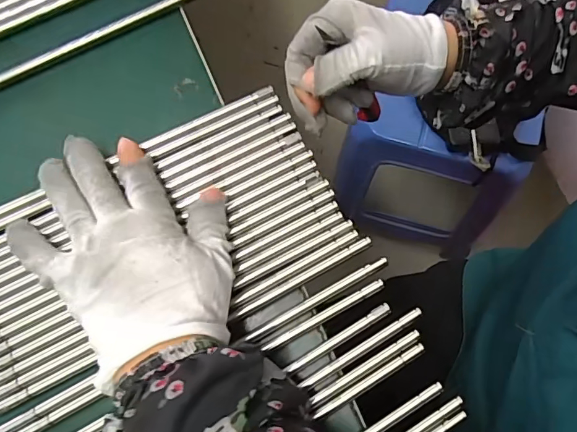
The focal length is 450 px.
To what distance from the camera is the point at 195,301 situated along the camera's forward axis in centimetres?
25.4

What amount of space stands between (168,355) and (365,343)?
11.8 cm

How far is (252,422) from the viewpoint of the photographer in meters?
0.21

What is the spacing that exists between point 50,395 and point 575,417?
0.29 metres

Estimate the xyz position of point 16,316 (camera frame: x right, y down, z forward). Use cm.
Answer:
(-16.5, 6.4, 30.3)

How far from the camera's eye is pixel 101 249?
11.05 inches

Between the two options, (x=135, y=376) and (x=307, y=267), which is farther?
(x=307, y=267)

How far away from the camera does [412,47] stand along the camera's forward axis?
0.939ft

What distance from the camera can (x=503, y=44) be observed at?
288 mm

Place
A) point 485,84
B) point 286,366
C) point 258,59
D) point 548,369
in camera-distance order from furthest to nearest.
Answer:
point 258,59 > point 485,84 > point 286,366 > point 548,369

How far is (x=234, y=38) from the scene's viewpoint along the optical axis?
115.7 centimetres

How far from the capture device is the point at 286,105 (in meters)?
0.33

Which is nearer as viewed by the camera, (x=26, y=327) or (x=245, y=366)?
(x=245, y=366)

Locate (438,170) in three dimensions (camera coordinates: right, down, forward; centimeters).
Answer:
(23.0, -6.9, 66.5)

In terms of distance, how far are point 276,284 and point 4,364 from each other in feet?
0.56

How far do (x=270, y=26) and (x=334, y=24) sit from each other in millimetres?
1006

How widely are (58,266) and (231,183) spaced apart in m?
0.11

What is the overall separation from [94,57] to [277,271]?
21.3 centimetres

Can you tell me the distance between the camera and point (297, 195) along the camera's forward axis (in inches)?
12.04

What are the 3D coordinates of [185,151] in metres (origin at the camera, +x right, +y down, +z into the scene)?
(-0.067, -0.042, 0.322)

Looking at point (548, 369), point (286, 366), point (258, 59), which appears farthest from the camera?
point (258, 59)

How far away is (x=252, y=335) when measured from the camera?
284 millimetres

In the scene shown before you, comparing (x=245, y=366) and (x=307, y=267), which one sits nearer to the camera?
(x=245, y=366)
